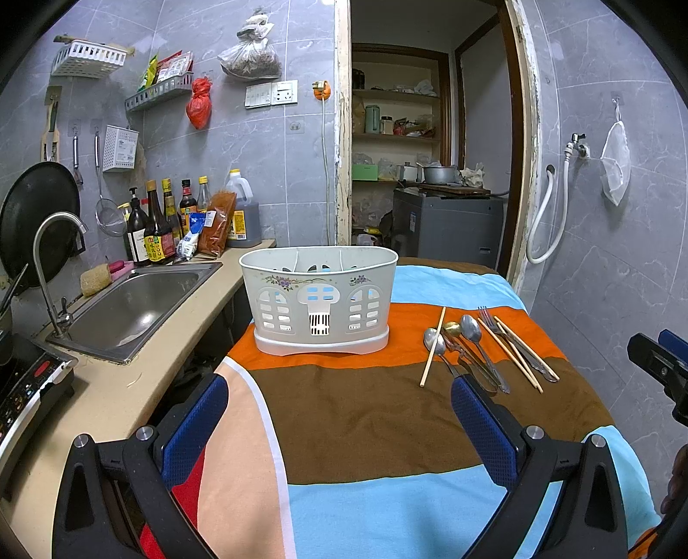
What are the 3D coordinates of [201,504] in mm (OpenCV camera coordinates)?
(-121, 187, 139)

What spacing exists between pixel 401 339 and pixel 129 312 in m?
0.751

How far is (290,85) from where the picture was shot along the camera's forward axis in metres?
0.669

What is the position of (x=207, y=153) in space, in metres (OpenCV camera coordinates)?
(-0.465, -0.442, 0.755)

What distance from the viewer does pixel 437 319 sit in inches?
16.32

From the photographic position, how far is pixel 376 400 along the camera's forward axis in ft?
0.883

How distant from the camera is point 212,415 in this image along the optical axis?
84mm

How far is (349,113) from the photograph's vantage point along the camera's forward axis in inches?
29.53

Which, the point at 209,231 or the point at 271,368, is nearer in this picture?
the point at 271,368

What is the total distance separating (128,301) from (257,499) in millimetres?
729

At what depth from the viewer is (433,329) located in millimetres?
369

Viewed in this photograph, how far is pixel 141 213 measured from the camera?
650 mm

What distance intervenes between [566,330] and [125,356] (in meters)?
1.245

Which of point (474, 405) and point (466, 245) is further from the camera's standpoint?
point (466, 245)

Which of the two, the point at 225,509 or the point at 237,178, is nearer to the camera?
the point at 225,509

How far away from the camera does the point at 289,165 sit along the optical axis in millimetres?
786

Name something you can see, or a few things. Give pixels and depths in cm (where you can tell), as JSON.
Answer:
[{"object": "white plastic utensil holder", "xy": [319, 297], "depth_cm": 29.2}, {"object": "induction cooker", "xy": [24, 388]}, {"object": "striped cloth", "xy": [366, 414], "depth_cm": 25.2}, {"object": "steel sink", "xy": [128, 301], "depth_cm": 59.7}]

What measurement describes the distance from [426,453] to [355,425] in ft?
0.252
